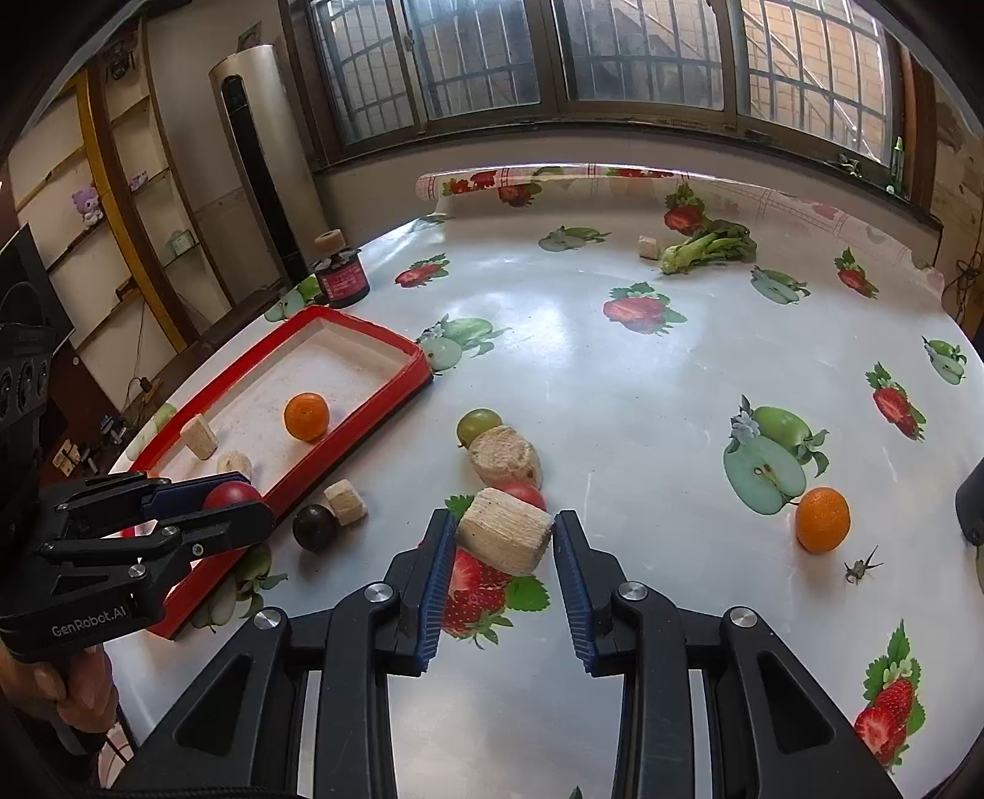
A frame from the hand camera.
How far is the dark plum seen at 315,527 from me, looking through this camera? Answer: 190 mm
For my lab report, what is the width of the beige cylinder seen at 505,538? Answer: 28 mm
What's the distance from my viewpoint to the beige cylinder seen at 505,538? Answer: 112 mm
Estimate the camera's range to the fruit-print tablecloth seen at 615,381. Answer: 256 mm
Along the viewing direction, how far away is the leafy green vegetable seen at 706,248? Answer: 349 mm
